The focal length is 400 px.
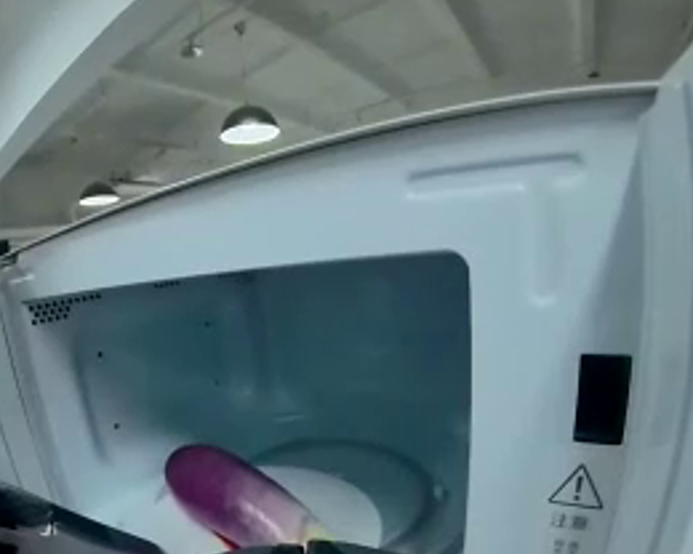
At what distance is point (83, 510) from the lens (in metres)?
0.238

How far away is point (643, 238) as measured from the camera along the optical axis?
0.075 metres

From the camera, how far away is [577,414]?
8.3 centimetres

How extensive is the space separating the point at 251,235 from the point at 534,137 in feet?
0.271

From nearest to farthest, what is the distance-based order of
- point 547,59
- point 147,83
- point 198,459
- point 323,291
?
point 198,459 < point 323,291 < point 147,83 < point 547,59

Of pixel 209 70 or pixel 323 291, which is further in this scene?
pixel 209 70

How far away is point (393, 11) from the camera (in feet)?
12.124

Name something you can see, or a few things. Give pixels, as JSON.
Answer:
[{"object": "purple eggplant", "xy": [222, 494]}, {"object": "white plate", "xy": [345, 507]}]

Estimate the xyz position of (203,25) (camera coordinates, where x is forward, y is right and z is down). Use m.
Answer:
(3.133, -1.166, -2.200)

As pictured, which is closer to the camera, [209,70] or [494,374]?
[494,374]

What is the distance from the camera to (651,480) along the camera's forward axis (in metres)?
0.066

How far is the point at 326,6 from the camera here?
11.536ft

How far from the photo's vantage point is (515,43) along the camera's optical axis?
4172 mm

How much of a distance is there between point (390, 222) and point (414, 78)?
5.449m

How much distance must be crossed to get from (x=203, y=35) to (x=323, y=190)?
4131 millimetres

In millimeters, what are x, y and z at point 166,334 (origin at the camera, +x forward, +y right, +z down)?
(358, -172, 52)

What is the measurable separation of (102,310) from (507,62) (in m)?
5.398

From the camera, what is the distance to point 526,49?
423.5 cm
